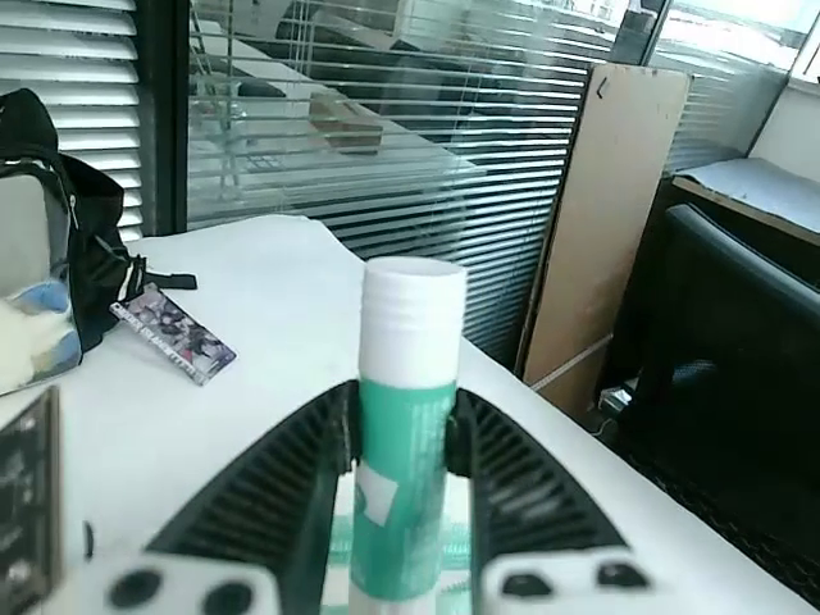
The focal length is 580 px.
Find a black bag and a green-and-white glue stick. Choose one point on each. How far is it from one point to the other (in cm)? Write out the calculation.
Black bag: pixel (64, 245), depth: about 40.6 cm
Green-and-white glue stick: pixel (410, 514), depth: about 13.0 cm
Offset in the image plane: about 26.4 cm
Depth offset = 40.6 - 13.0 = 27.6 cm
Distance = sqrt(offset in the image plane^2 + depth offset^2) = sqrt(26.4^2 + 27.6^2) = 38.2 cm
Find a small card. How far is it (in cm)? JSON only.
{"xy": [173, 333], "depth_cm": 48.7}
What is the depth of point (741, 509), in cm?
58.7
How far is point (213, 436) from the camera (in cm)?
43.5
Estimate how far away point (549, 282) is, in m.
1.129
